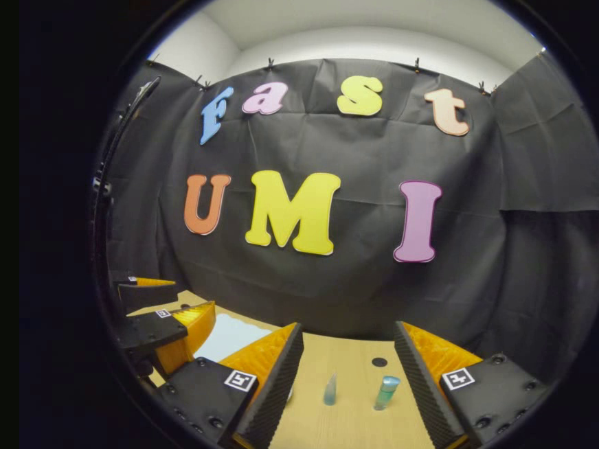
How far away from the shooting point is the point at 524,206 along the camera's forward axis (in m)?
0.569

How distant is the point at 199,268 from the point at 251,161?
0.629m

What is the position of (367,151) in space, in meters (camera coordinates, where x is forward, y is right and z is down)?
(0.790, 0.245, -0.321)

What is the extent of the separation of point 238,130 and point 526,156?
51.51 inches

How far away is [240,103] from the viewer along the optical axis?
0.986 meters

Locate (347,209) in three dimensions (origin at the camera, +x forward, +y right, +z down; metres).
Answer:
(0.799, 0.173, -0.063)

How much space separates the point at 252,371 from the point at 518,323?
1.076 m

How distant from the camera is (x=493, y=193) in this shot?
2.184 feet

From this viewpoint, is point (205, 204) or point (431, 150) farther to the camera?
point (205, 204)

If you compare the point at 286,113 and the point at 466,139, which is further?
the point at 286,113

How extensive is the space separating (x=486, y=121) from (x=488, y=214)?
504mm

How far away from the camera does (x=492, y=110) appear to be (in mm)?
654

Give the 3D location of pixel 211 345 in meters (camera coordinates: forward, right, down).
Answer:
(0.682, -0.356, 0.488)

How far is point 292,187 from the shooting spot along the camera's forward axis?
869 millimetres

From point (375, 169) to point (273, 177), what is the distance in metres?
0.393

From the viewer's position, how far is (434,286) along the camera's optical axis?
704 millimetres

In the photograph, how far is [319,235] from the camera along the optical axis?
81.9cm

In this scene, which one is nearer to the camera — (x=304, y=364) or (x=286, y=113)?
(x=304, y=364)

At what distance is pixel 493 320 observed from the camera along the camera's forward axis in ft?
2.093

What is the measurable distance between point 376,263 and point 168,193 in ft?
3.847

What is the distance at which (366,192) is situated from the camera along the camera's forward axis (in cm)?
78.4
